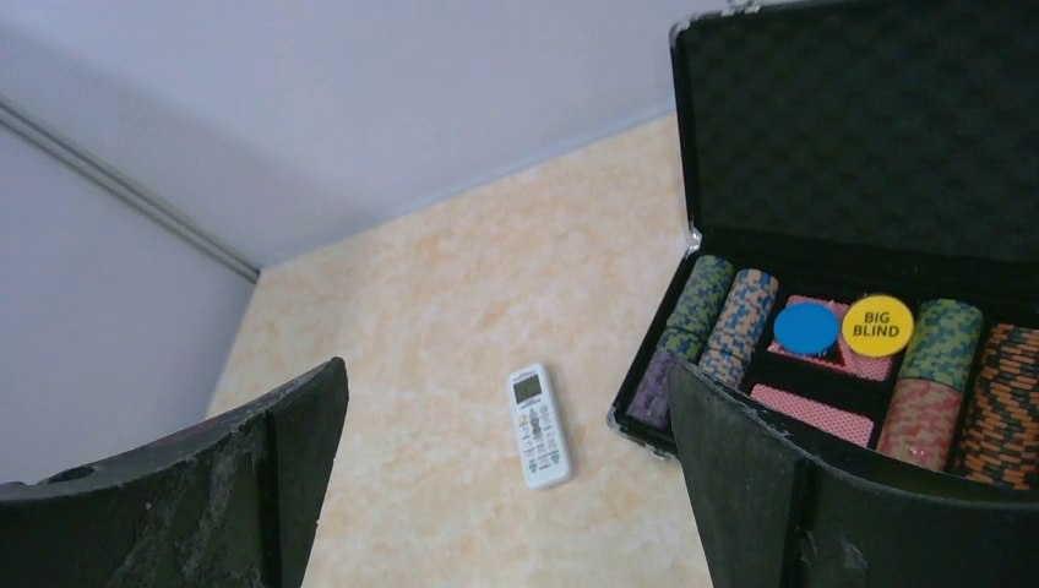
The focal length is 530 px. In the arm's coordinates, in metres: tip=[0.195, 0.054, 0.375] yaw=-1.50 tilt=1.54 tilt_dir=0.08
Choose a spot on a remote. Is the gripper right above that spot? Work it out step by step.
Remote: pixel (532, 398)
Going straight down, the gripper lands at: (743, 586)
Gap right in the picture ≈ -0.167 m
Gap up in the picture ≈ 0.194 m
Picture right, in the arm's axes = (cos(yaw), sin(yaw)) = (cos(-1.50), sin(-1.50)) = (0.071, -0.997)
Picture up, in the arm's axes = (-sin(yaw), cos(yaw)) = (0.997, 0.071)
Move = gap right × picture right + gap up × picture up = -0.167 × (0.071, -0.997) + 0.194 × (0.997, 0.071) = (0.182, 0.180) m
Target = tip + move = (0.195, 0.054) + (0.182, 0.180) = (0.377, 0.234) m
Length of the move = √(0.182² + 0.180²) = 0.256 m
Lined up (within 0.02 m)? 0.256 ≥ 0.02, so no
